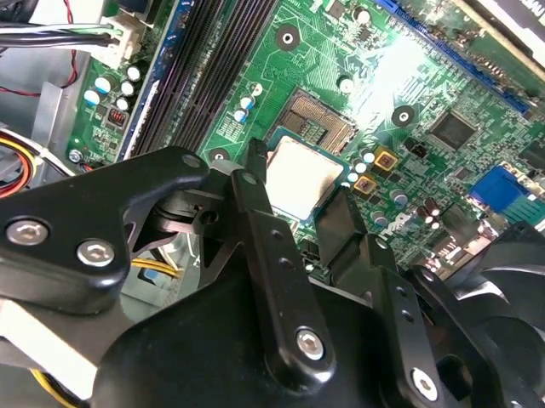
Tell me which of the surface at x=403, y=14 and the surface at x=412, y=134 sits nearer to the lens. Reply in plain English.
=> Pretty sure it's the surface at x=403, y=14.
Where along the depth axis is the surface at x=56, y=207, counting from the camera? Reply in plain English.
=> About 6.8 cm.
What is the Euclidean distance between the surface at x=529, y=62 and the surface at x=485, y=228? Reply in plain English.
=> It's about 12.9 cm.
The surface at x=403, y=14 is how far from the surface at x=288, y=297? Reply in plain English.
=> They're about 14.0 cm apart.
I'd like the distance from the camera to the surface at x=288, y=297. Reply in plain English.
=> Its depth is about 7.1 cm.
